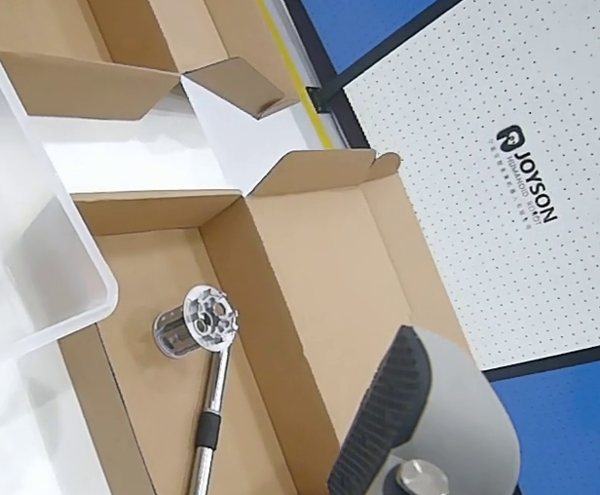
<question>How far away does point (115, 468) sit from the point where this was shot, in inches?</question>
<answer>I'd say 11.5 inches.</answer>
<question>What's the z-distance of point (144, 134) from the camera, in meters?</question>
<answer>Roughly 0.494 meters from the viewpoint.</answer>
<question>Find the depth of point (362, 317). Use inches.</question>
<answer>Close to 20.2 inches.</answer>
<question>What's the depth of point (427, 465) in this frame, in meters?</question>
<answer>Point (427, 465) sits about 0.081 meters away.</answer>
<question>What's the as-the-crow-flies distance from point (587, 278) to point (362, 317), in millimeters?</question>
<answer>Around 1729 millimeters, point to point.</answer>
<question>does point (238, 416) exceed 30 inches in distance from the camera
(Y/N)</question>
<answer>N</answer>
